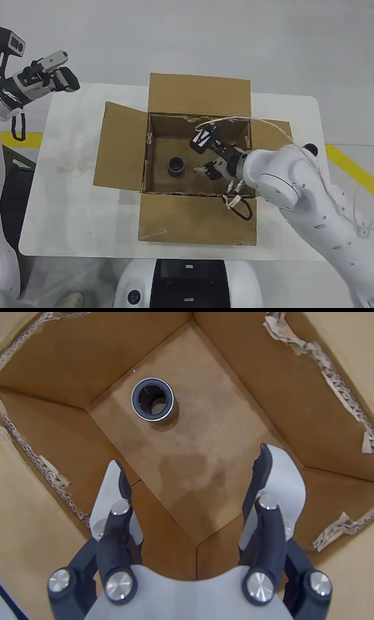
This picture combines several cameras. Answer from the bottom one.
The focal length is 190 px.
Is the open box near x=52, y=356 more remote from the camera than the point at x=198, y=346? no
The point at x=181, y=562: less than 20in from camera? yes
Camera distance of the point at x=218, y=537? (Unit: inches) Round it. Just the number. 11
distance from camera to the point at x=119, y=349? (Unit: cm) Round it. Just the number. 22
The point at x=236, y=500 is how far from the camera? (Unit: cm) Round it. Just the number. 30
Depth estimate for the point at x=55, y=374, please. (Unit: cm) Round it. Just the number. 19
